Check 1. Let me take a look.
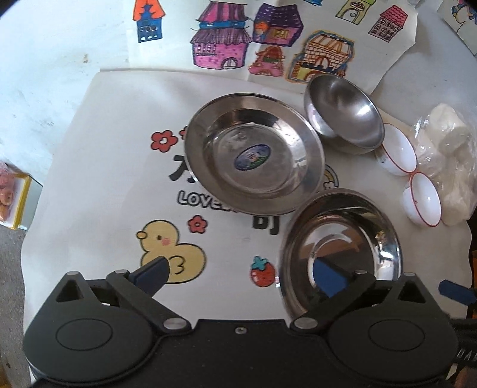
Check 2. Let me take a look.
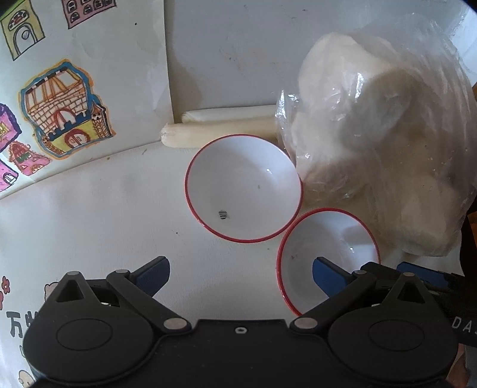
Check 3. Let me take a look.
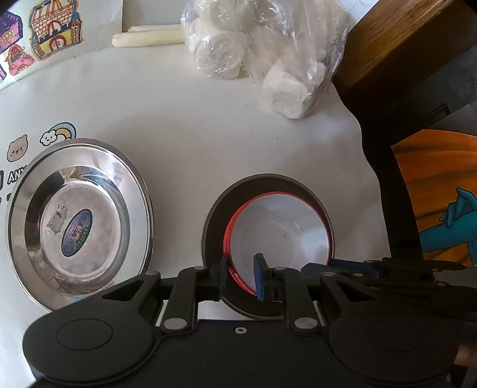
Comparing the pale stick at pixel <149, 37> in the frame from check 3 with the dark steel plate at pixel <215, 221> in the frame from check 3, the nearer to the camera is the dark steel plate.
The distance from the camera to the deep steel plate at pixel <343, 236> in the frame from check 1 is 24 cm.
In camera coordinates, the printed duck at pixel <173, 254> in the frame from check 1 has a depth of 21 cm.
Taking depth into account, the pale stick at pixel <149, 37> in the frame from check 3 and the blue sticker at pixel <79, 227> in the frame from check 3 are 26 cm apart.
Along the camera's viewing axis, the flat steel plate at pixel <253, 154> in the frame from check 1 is 26 cm out.
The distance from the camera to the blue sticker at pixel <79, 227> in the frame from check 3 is 17 cm.
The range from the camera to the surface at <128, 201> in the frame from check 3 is 18 cm.
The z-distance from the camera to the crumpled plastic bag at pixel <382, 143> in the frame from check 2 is 12 cm.
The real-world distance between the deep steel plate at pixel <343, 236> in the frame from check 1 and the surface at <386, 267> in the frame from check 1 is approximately 7 cm.
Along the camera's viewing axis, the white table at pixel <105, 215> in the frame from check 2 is 18 cm out.
